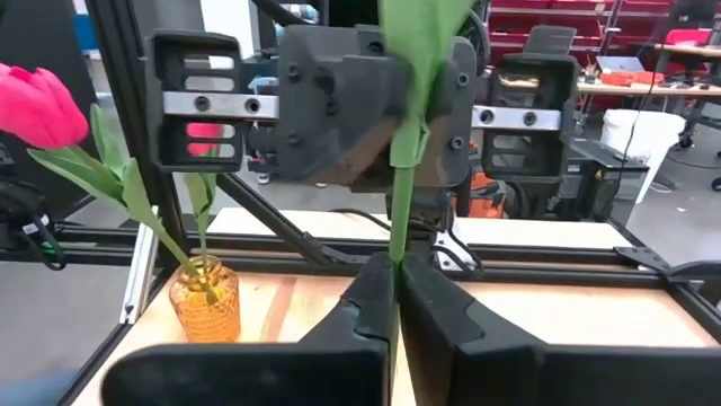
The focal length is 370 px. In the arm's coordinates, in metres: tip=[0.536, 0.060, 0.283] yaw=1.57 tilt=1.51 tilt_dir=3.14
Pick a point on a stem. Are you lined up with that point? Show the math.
Stem: at (401, 214)
Going straight down, the gripper lands at: (397, 266)
Gap right in the picture ≈ 0.000 m
Gap up in the picture ≈ -0.002 m
Picture right, in the arm's axes = (cos(yaw), sin(yaw)) = (cos(1.57), sin(1.57)) = (0.001, 1.000)
Picture up, in the arm's axes = (-sin(yaw), cos(yaw)) = (-1.000, 0.001)
Move = gap right × picture right + gap up × picture up = 0.000 × (0.001, 1.000) + (-0.002) × (-1.000, 0.001) = (0.002, 0.000) m
Target = tip + move = (0.536, 0.060) + (0.002, 0.000) = (0.538, 0.060) m
Length of the move = √(0.002² + 0.000²) = 0.002 m
Lined up (within 0.02 m)? 0.002 < 0.02, so yes
